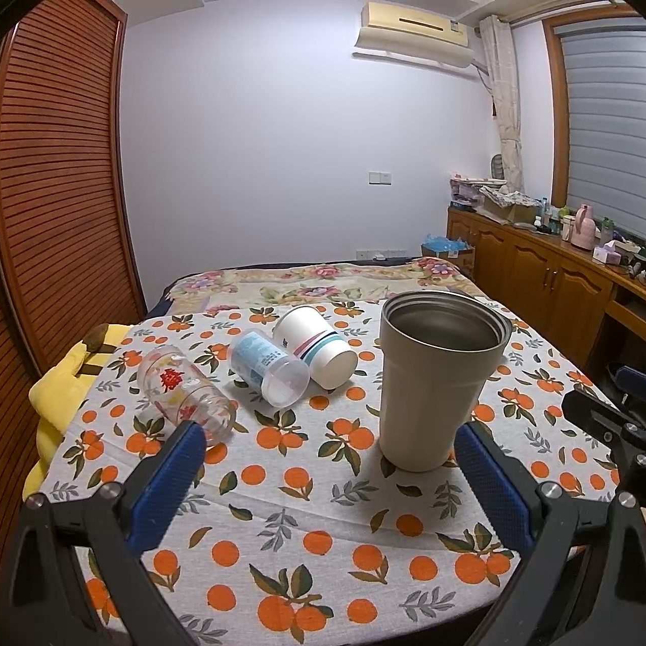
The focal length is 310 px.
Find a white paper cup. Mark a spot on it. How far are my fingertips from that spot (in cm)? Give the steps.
Where the fingertips would meet: pixel (331, 417), depth ≈ 13.1 cm
White paper cup: pixel (301, 330), depth ≈ 33.7 cm
Forward = object depth − fingertip depth = 33.7 − 13.1 = 20.6 cm
Right of the fingertips ≈ -3.2 cm
Down from the fingertips ≈ -4.2 cm
Distance = √(forward² + right² + down²) = √(20.6² + (-3.2)² + (-4.2)²) = 21.3 cm
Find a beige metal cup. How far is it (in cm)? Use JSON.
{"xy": [433, 332], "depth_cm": 23.7}
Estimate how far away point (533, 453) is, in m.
0.245
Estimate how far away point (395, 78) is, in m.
1.660
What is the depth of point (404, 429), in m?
0.215
